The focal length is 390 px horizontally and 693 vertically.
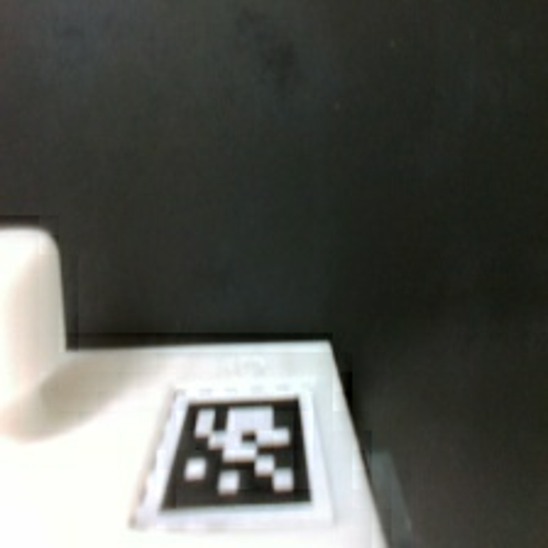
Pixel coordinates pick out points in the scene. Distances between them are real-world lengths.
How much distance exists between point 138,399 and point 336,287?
4.5 centimetres

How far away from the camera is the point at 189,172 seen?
0.086 m

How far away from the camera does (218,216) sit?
0.087 metres

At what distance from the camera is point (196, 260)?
8.8 centimetres

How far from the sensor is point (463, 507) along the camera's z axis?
97 mm

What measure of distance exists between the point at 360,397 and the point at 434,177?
3.3 cm

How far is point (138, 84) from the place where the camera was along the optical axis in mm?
83

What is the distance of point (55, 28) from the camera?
8.2 centimetres

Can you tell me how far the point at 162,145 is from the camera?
3.35 inches

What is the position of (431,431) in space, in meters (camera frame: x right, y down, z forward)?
(0.037, 0.022, 0.094)

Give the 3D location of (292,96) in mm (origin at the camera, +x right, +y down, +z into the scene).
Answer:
(3, -21, 84)

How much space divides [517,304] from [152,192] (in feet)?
0.279

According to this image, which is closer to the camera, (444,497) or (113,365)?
(113,365)

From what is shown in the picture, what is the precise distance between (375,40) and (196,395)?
0.055 m

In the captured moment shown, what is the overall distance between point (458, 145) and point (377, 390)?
0.119 feet

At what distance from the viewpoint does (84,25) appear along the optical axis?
0.082 meters

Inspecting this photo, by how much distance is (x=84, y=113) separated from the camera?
0.084m

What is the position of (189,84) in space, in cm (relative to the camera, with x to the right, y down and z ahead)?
(-1.9, -2.3, 8.4)
